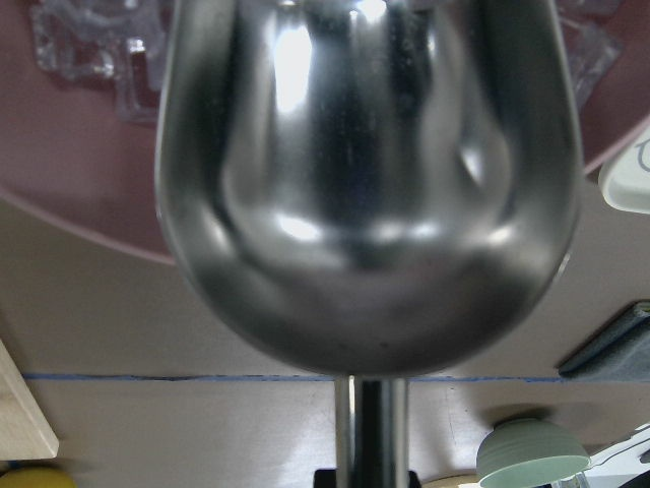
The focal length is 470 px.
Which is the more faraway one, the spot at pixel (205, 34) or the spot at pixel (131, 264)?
the spot at pixel (131, 264)
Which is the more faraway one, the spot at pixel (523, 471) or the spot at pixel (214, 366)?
the spot at pixel (523, 471)
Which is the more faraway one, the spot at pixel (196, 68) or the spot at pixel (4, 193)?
the spot at pixel (4, 193)
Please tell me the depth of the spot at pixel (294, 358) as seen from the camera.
3.9 inches
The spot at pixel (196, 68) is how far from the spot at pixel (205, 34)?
0.3 inches
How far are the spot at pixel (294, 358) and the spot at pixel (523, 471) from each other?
24.6 inches
